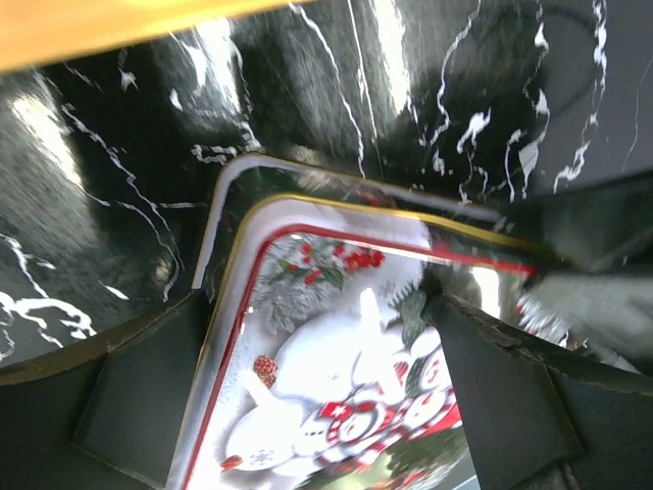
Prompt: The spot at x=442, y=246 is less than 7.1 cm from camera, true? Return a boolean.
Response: False

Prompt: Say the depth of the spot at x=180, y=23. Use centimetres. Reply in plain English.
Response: It's about 11.9 cm away.

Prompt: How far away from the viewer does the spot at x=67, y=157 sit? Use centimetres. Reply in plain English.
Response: About 13.7 cm from the camera.

